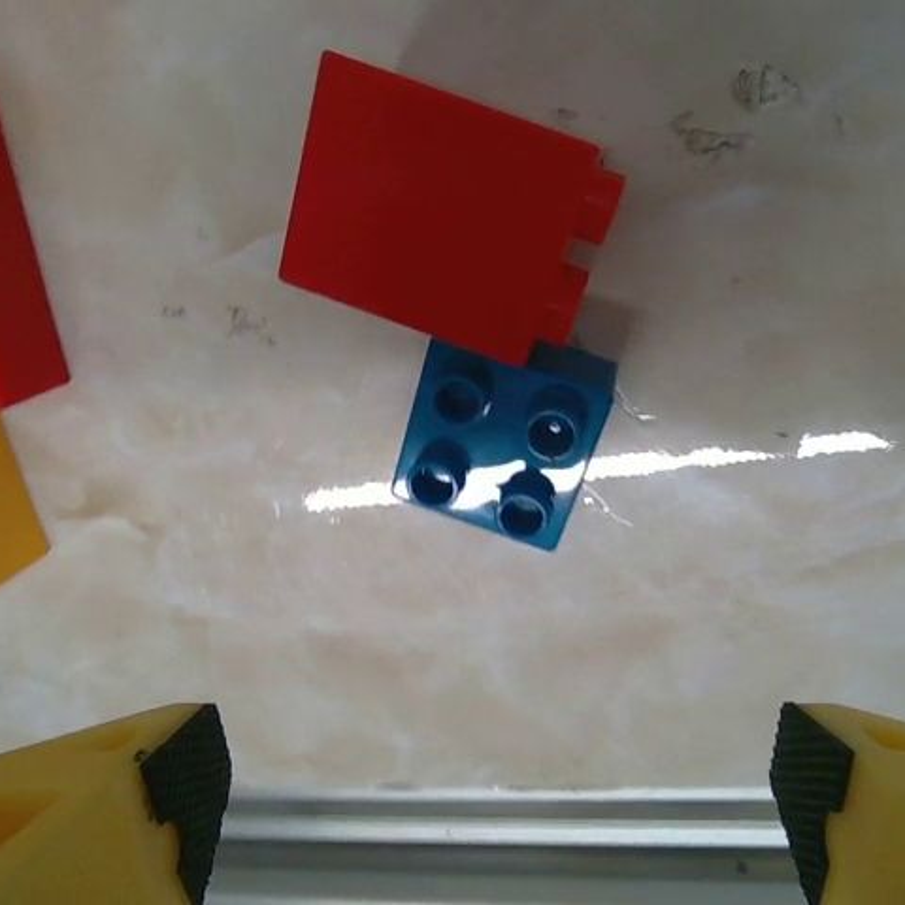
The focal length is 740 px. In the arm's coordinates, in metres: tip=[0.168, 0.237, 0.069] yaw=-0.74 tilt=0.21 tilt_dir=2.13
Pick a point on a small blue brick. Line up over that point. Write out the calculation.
Small blue brick: at (510, 444)
Spot straight below the gripper: (561, 516)
Offset right in the image ≈ -0.007 m
Offset up in the image ≈ 0.024 m
Image right, in the arm's axes = (cos(yaw), sin(yaw)) = (cos(-0.74), sin(-0.74)) = (0.738, -0.674)
Image up, in the arm's axes = (-sin(yaw), cos(yaw)) = (0.674, 0.738)
Move = offset right × image right + offset up × image up = -0.007 × (0.738, -0.674) + 0.024 × (0.674, 0.738) = (0.011, 0.022) m
Target = tip + move = (0.168, 0.237) + (0.011, 0.022) = (0.179, 0.259) m
Length of the move = √(0.011² + 0.022²) = 0.025 m
Lined up before moving (within 0.02 m)? 0.025 ≥ 0.02, so no
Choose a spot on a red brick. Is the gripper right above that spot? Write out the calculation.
Red brick: at (442, 208)
Spot straight below the gripper: (561, 516)
Offset right in the image ≈ -0.014 m
Offset up in the image ≈ 0.062 m
Image right, in the arm's axes = (cos(yaw), sin(yaw)) = (cos(-0.74), sin(-0.74)) = (0.738, -0.674)
Image up, in the arm's axes = (-sin(yaw), cos(yaw)) = (0.674, 0.738)
Move = offset right × image right + offset up × image up = -0.014 × (0.738, -0.674) + 0.062 × (0.674, 0.738) = (0.031, 0.055) m
Target = tip + move = (0.168, 0.237) + (0.031, 0.055) = (0.199, 0.292) m
Length of the move = √(0.031² + 0.055²) = 0.063 m
Lined up (within 0.02 m)? 0.063 ≥ 0.02, so no
